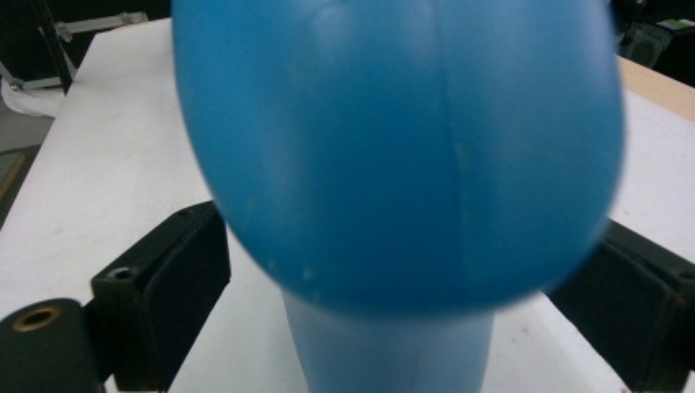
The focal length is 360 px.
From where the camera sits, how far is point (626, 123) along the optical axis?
275mm

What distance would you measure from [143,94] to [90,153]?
0.100 meters

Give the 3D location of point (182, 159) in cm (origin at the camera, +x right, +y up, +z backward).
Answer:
(-13.1, 2.9, -28.4)

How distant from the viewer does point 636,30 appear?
121.8 cm

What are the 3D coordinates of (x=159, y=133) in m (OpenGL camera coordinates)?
(-0.166, 0.055, -0.314)

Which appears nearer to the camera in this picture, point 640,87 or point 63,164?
point 63,164

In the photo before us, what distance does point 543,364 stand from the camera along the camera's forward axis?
0.156 m

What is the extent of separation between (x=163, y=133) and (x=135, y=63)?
18.5 cm

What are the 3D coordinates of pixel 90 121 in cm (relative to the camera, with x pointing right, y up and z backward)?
(-24.4, 7.1, -33.7)

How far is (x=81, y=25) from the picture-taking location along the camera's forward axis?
1.529 meters

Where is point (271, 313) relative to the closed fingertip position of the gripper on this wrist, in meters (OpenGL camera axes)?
(-0.048, -0.054, -0.071)

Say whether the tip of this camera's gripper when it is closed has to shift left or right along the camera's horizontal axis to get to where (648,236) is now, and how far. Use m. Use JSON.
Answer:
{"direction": "right", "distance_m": 0.161}

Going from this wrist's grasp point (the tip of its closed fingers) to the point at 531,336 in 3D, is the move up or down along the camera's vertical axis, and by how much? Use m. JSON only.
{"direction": "down", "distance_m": 0.059}

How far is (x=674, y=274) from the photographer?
0.063 metres

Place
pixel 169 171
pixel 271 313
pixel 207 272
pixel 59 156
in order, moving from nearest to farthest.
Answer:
pixel 207 272
pixel 271 313
pixel 169 171
pixel 59 156

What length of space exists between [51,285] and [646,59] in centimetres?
161.9

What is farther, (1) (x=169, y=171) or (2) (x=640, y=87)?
(2) (x=640, y=87)

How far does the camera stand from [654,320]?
6.3cm

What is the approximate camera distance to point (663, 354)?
0.063 m

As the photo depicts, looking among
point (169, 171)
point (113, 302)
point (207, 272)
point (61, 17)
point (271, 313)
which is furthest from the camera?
point (61, 17)

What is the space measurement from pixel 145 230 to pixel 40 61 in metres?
1.974

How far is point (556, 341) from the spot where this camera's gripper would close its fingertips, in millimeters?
118

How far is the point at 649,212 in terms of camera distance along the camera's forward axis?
0.694 ft

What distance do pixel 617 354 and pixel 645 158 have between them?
23.8 cm

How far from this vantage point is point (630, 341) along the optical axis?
69 millimetres

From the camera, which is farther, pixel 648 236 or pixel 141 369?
pixel 648 236

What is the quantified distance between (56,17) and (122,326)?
81.34 inches
